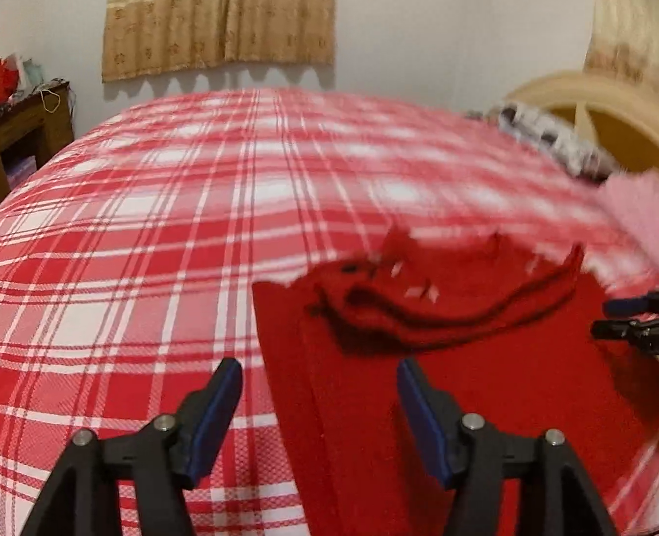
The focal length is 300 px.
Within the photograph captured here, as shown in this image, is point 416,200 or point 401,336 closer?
point 401,336

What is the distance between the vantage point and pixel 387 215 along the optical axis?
32.9cm

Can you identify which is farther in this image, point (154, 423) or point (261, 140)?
point (261, 140)

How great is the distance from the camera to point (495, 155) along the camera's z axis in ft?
2.23

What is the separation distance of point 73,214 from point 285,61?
1.74 meters

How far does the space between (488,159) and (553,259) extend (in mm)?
406

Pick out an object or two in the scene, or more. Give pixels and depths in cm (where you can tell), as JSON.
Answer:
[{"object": "cream headboard", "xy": [645, 118]}, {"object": "small red knit sweater", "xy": [498, 373], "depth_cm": 17.4}, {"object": "patterned pillow", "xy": [547, 143], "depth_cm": 83.9}, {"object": "red-and-white plaid bed", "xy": [130, 255], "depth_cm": 23.3}]

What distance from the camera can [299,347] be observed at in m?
0.17

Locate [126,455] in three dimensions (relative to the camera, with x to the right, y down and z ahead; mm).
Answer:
(-56, 51, 56)

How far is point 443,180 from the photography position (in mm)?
442

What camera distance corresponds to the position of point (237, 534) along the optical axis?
97 mm

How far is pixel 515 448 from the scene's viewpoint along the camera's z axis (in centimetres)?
6.5

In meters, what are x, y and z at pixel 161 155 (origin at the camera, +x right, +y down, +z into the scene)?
(-0.273, -0.188, 0.410)

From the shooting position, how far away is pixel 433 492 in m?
0.11

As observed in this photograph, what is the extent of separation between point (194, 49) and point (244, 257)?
6.095ft

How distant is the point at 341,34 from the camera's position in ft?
4.90

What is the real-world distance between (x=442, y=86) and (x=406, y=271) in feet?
7.22

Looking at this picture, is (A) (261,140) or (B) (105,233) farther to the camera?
(A) (261,140)
